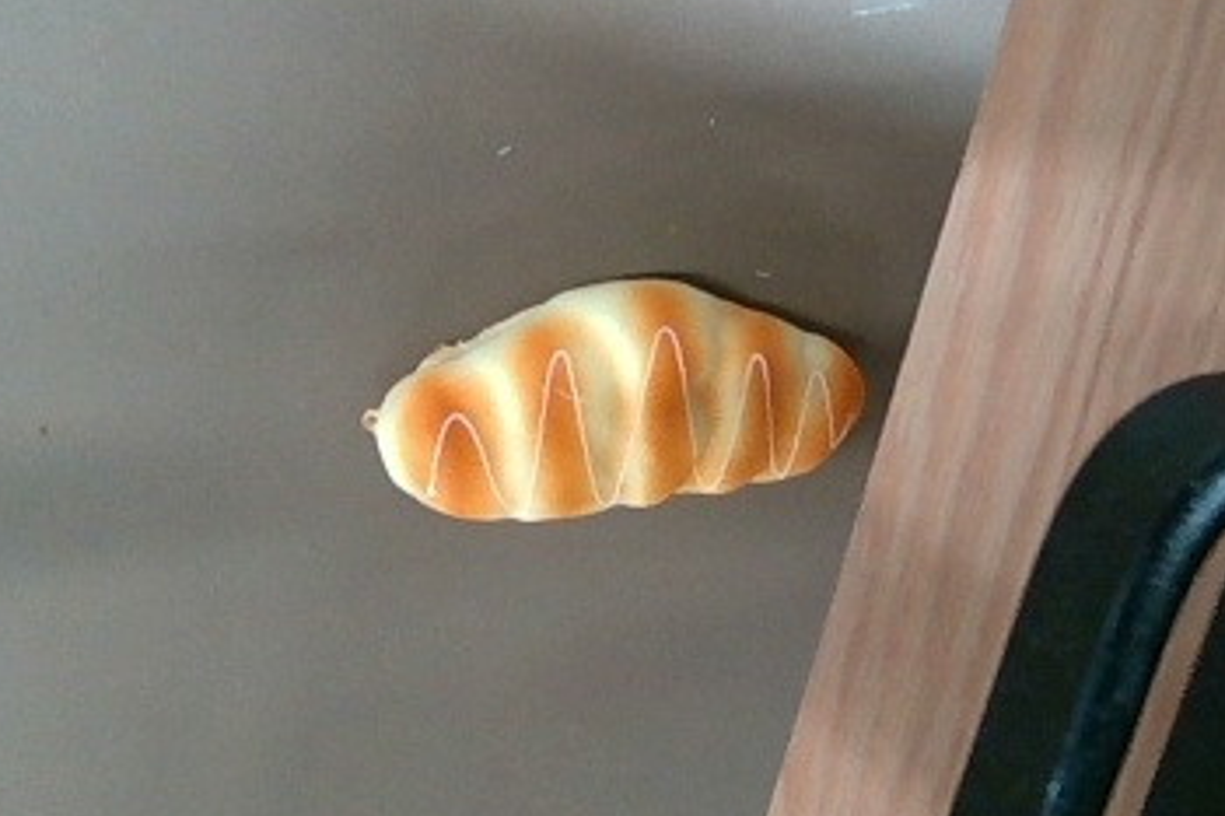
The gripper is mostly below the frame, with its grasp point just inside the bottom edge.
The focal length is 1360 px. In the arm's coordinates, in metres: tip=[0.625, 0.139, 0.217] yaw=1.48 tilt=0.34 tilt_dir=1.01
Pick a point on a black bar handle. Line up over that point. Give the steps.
Black bar handle: at (1114, 730)
Where the gripper would land: (385, 326)
Offset right in the picture: about 0.036 m
Offset up in the picture: about 0.033 m (as if seen from straight overhead; perspective puts the point's pixel below the landing spot)
Picture right, in the arm's axes = (cos(yaw), sin(yaw)) = (cos(1.48), sin(1.48)) = (0.091, 0.996)
Picture up, in the arm's axes = (-sin(yaw), cos(yaw)) = (-0.996, 0.091)
Move = offset right * picture right + offset up * picture up = 0.036 * (0.091, 0.996) + 0.033 * (-0.996, 0.091) = (-0.030, 0.039) m
Goal = tip + move = (0.625, 0.139) + (-0.030, 0.039) = (0.595, 0.178) m
Distance to move = sqrt((-0.030)^2 + 0.039^2) = 0.049 m
Lined up already (within 0.02 m)? 0.049 >= 0.02, so no
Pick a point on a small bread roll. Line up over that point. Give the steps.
Small bread roll: at (621, 400)
Where the gripper would land: (385, 326)
Offset right in the picture: about 0.054 m
Offset up in the picture: about -0.015 m
Picture right, in the arm's axes = (cos(yaw), sin(yaw)) = (cos(1.48), sin(1.48)) = (0.091, 0.996)
Picture up, in the arm's axes = (-sin(yaw), cos(yaw)) = (-0.996, 0.091)
Move = offset right * picture right + offset up * picture up = 0.054 * (0.091, 0.996) + (-0.015) * (-0.996, 0.091) = (0.020, 0.052) m
Goal = tip + move = (0.625, 0.139) + (0.020, 0.052) = (0.645, 0.191) m
Distance to move = sqrt(0.020^2 + 0.052^2) = 0.056 m
Lined up already (within 0.02 m)? 0.056 >= 0.02, so no
